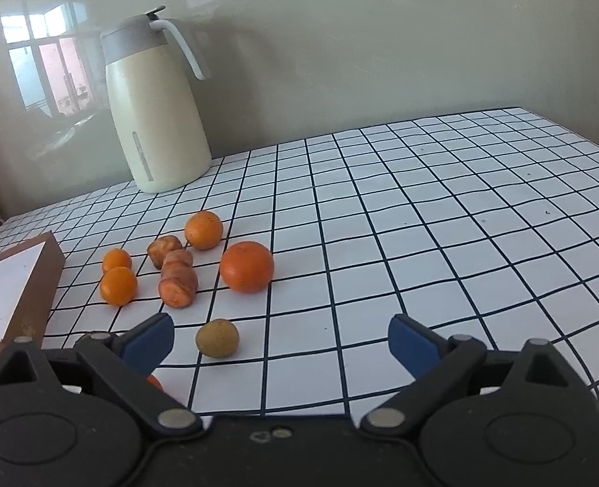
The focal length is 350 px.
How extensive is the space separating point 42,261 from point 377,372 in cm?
35.2

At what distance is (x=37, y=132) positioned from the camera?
1.862 ft

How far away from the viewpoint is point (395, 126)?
54.5 cm

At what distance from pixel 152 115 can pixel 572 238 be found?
51.5cm

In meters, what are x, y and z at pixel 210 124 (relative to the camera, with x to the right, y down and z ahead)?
(-0.155, -0.208, 0.585)

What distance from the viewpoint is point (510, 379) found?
0.07 m

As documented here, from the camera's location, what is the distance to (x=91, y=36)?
1.583 ft

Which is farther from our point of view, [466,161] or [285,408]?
[466,161]

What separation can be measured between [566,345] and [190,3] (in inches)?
25.62

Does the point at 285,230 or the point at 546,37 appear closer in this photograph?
the point at 285,230

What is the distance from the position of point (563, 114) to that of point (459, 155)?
1.396 feet

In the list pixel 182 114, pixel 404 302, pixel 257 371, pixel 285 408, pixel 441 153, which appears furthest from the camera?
pixel 182 114

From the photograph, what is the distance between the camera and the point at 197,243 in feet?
1.08

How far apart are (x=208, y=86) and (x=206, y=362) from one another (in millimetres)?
488

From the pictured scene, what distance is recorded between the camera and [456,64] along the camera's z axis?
53.2 centimetres

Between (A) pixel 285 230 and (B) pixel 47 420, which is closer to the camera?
(B) pixel 47 420

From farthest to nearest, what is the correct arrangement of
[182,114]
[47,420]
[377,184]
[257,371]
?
1. [182,114]
2. [377,184]
3. [257,371]
4. [47,420]

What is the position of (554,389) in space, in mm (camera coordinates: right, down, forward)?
(55, 31, 57)

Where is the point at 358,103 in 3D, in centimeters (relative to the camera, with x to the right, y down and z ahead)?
(10.2, -23.9, 57.3)

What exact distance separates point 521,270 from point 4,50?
0.91 m

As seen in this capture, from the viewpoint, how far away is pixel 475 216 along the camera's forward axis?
11.71 inches

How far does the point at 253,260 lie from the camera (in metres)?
0.26

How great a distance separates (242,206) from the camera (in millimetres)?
411
